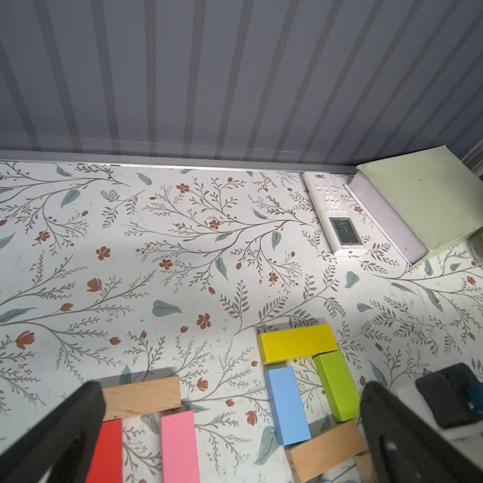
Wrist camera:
Estimate how much forward motion is left before the fingertips draw even with the plain tan block seen at (138, 399). (Unit: cm) Roughly 9.2 cm ahead of the tips.
Range to the yellow block seen at (307, 341) (cm)? 30.5 cm from the camera.
fingertips to the light blue block seen at (291, 425), forward component along the approach axis only (cm)? Around 9.1 cm to go.
In the approach direction, what's the distance between the fingertips and the pink block seen at (178, 431) (cm)? Approx. 7.6 cm.
Quick one: lateral offset from the jaws to the yellow block seen at (307, 341) (cm)? From here, 8.7 cm right.
Before grasping the plain tan block seen at (138, 399), should you move the gripper right? Answer yes or no. no
In order to align with the light blue block seen at (291, 425), should the arm translate left or right? Right, judging by the image.
Up or down relative to the camera picture to get the arm pointing at the plain tan block seen at (138, 399)? Shift down.
